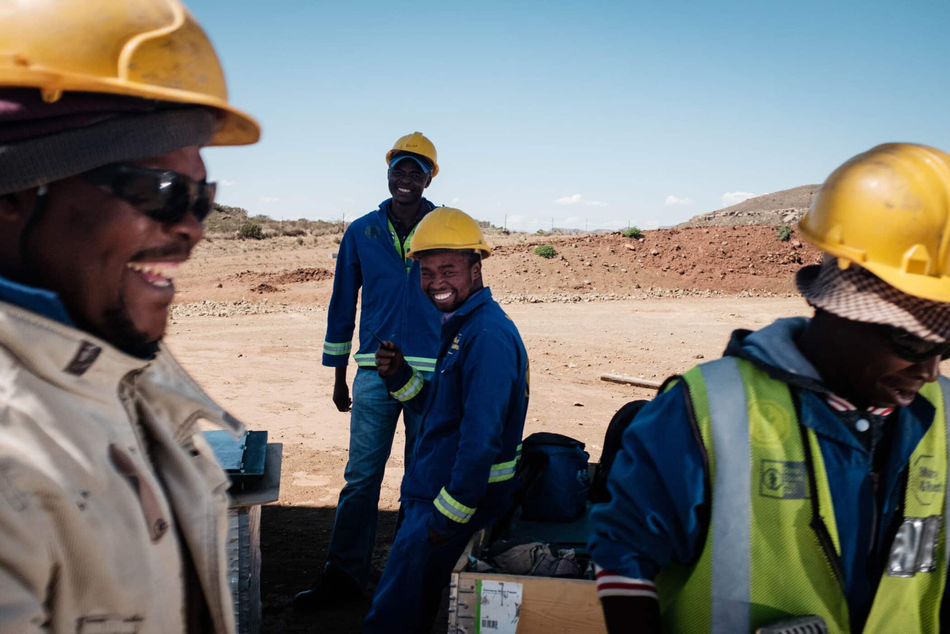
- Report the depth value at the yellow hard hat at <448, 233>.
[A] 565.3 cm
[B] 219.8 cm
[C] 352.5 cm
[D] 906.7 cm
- C
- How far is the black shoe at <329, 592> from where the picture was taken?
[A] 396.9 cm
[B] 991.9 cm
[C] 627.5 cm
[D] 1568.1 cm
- A
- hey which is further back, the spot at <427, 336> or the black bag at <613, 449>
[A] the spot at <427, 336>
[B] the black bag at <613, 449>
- A
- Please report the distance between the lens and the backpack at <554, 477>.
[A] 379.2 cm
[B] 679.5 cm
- A
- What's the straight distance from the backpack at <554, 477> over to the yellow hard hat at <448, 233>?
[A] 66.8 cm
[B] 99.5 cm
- B
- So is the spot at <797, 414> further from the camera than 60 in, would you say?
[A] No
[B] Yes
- B
